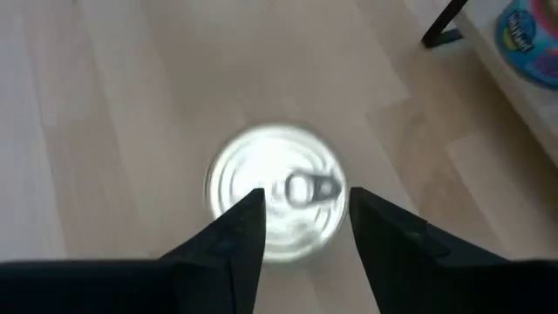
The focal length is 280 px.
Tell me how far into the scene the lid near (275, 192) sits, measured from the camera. 6.1 in.
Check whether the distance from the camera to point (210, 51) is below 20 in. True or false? True.
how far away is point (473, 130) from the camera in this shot 9.2 in.
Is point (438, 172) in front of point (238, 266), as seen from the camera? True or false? False.
